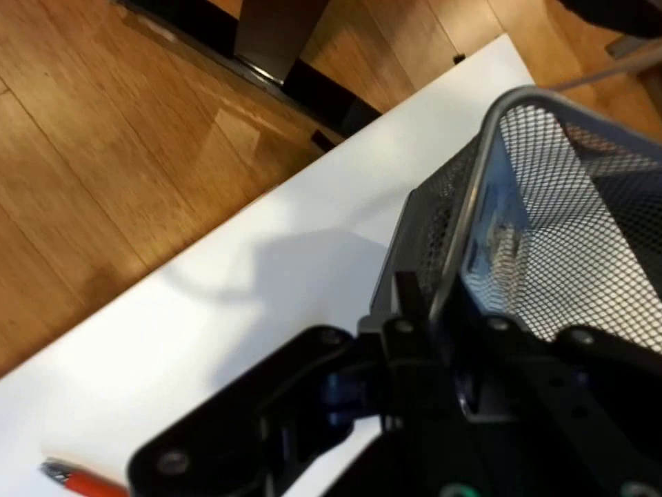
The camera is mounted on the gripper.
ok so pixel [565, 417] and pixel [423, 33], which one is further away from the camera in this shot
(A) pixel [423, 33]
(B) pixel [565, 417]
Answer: (A)
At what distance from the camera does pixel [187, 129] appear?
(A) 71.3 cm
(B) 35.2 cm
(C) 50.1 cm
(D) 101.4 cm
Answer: (D)
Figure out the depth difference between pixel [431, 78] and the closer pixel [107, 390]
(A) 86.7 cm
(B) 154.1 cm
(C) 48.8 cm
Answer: (A)
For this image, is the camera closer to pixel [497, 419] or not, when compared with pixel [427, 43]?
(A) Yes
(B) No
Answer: (A)
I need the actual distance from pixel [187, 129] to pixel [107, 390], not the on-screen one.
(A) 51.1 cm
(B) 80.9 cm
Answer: (B)
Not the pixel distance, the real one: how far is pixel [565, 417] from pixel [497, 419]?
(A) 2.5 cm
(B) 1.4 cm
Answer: (B)
